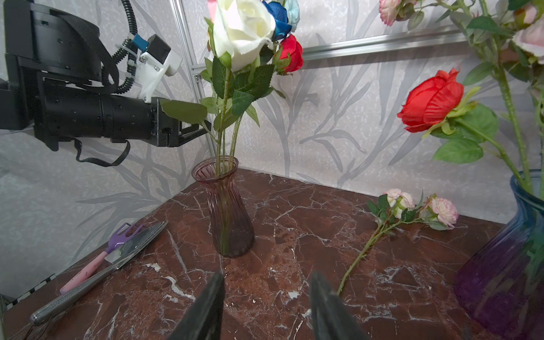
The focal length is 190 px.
Forward distance along the gripper's pointing direction, fingertips to the brown ribbed vase at column 228, row 217?
10.8 inches.

gripper has to go right for the brown ribbed vase at column 228, row 217?
No.

